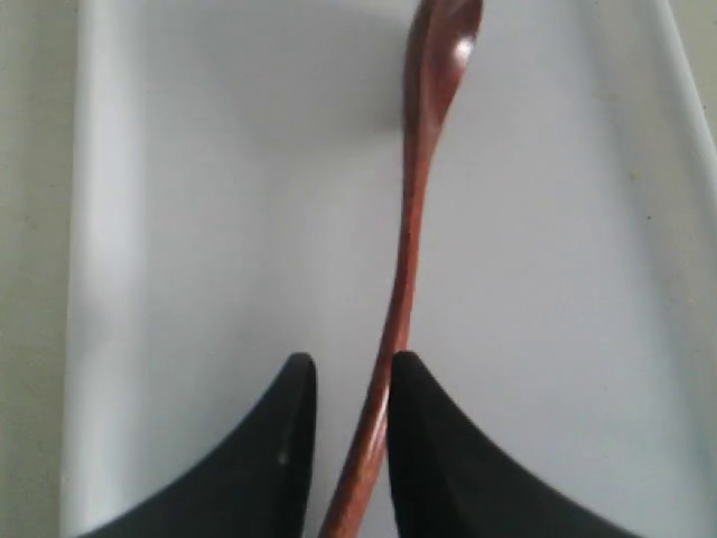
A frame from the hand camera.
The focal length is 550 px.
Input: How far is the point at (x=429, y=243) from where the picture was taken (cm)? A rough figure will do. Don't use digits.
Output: seventeen centimetres
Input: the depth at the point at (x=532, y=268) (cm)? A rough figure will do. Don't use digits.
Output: seventeen centimetres
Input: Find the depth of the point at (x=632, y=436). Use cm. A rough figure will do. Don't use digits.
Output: sixteen centimetres
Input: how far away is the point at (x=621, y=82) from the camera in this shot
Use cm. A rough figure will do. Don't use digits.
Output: nineteen centimetres
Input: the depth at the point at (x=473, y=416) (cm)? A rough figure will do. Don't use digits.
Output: sixteen centimetres
